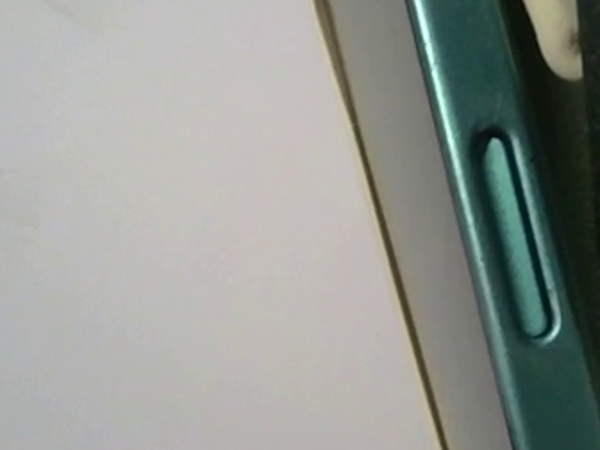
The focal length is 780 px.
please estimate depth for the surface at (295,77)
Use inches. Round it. 17 inches
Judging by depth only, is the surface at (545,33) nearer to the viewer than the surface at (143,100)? Yes
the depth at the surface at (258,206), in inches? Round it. 17 inches
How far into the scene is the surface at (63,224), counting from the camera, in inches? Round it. 19 inches
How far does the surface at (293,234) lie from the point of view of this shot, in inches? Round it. 17 inches
